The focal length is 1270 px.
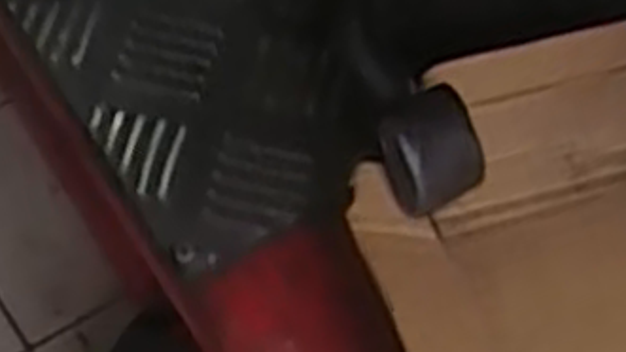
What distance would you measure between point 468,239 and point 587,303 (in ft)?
0.150

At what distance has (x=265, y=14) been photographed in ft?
1.618

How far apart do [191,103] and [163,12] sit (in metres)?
0.045

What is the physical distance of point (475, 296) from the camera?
0.437m

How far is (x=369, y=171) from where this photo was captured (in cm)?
43.5

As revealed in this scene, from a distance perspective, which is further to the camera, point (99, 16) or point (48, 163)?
point (48, 163)

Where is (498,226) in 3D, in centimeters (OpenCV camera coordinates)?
(6.5, 1.8, 45.4)

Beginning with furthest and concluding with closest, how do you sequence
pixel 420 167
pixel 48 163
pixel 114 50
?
pixel 48 163 → pixel 114 50 → pixel 420 167

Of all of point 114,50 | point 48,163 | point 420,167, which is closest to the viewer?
point 420,167

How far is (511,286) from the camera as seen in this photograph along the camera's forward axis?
0.444 m

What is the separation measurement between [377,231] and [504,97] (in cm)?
7.5

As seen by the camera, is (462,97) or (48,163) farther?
(48,163)

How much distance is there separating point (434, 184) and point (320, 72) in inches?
2.89

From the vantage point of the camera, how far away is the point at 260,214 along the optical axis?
17.75 inches

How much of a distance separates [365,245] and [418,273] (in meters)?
0.021

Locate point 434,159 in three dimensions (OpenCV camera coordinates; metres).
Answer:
(0.040, -0.005, 0.430)

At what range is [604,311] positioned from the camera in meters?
0.445

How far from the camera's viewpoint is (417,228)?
440 mm

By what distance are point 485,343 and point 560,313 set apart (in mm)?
32

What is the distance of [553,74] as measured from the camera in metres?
0.468

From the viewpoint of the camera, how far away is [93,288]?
0.929 m

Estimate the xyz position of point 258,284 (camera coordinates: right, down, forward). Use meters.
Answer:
(-0.019, 0.038, 0.440)

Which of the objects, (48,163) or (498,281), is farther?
(48,163)
